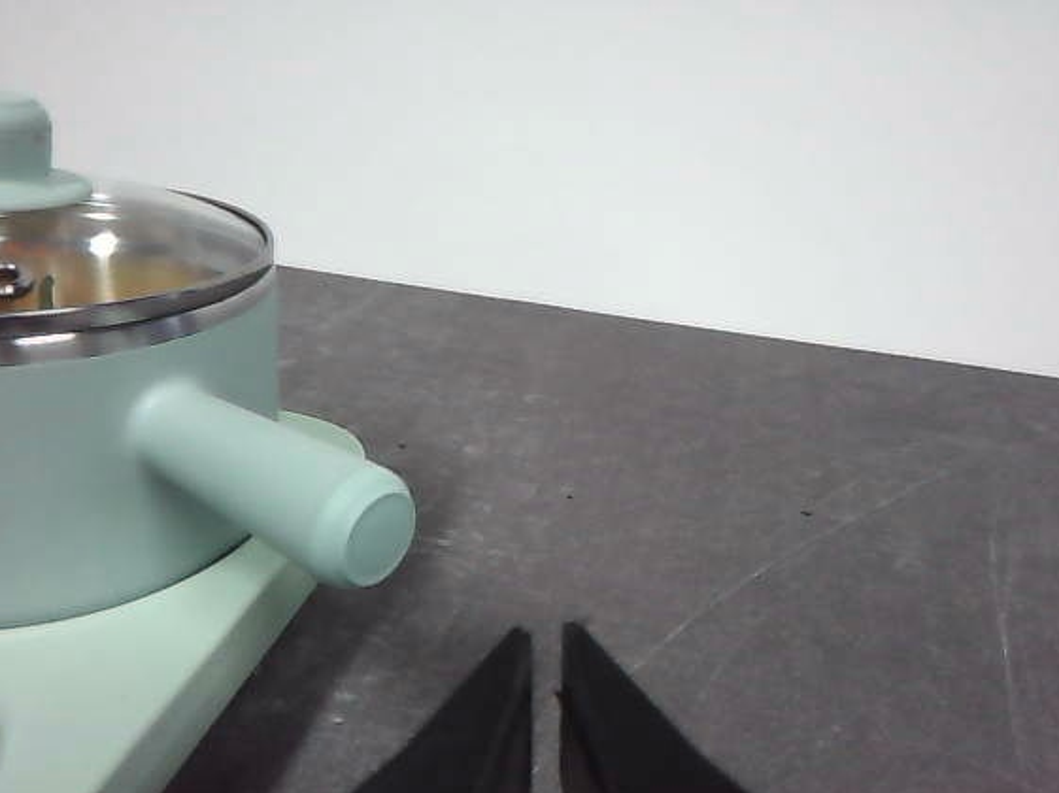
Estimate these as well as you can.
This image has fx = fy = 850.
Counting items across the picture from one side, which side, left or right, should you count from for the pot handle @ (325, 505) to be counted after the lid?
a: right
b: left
b: left
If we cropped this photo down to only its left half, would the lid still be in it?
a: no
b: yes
b: yes
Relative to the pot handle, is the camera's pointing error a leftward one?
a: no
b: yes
a: no
